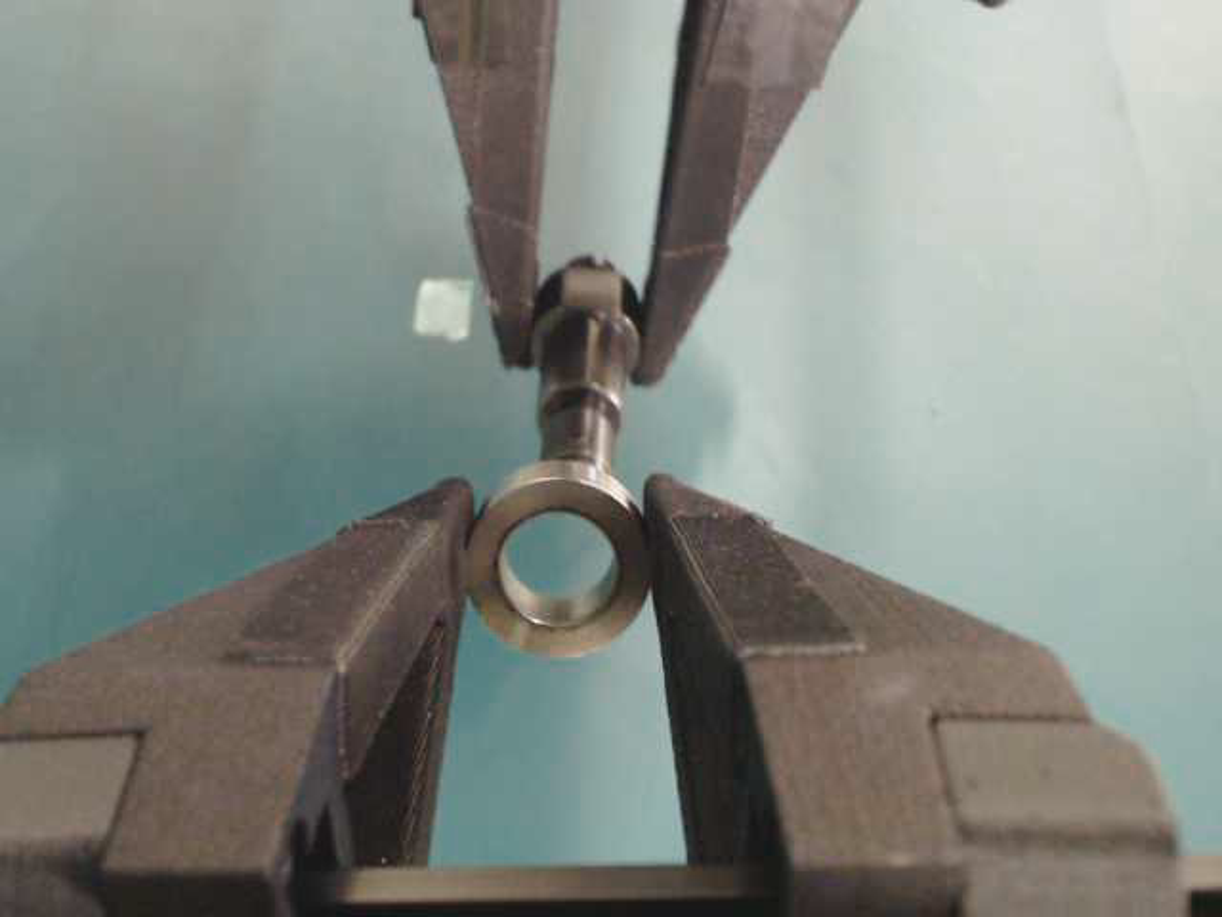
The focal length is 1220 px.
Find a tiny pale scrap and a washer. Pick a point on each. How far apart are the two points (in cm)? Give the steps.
Tiny pale scrap: at (445, 306), depth ≈ 24.2 cm
Washer: at (558, 631), depth ≈ 15.9 cm
Difference in the image plane ≈ 5.8 cm
Depth difference = 24.2 - 15.9 = 8.3 cm
Straight-line distance = √(difference in the image plane² + depth difference²) = √(5.8² + 8.3²) = 10.1 cm
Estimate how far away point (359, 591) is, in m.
0.102
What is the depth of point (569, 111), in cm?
27.4
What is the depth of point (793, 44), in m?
0.154
